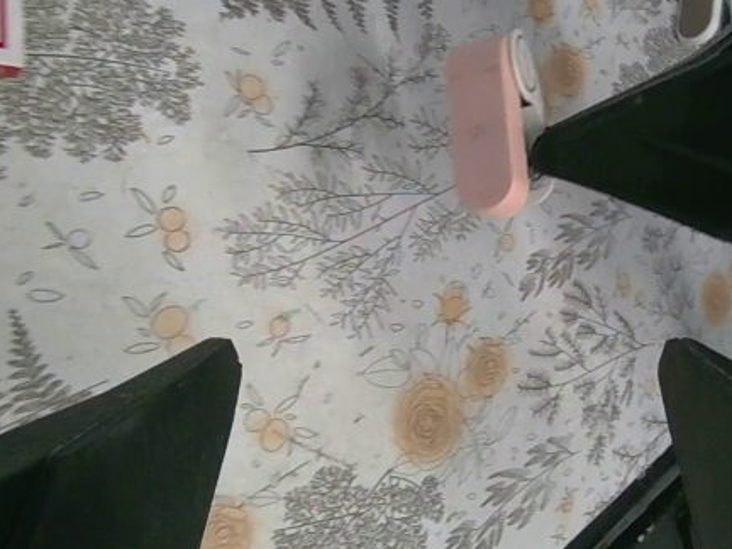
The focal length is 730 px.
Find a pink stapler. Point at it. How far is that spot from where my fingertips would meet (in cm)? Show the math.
Where the fingertips would meet: at (452, 345), depth ≈ 14.9 cm
Pink stapler: at (492, 77), depth ≈ 24.3 cm
Ahead = object depth - fingertip depth = 24.3 - 14.9 = 9.4 cm
Right of the fingertips ≈ 1.2 cm
Down from the fingertips ≈ -7.7 cm
Total distance = √(ahead² + right² + down²) = √(9.4² + 1.2² + (-7.7)²) = 12.2 cm
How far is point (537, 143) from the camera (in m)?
0.268
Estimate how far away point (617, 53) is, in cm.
44.1
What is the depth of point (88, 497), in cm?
8.8
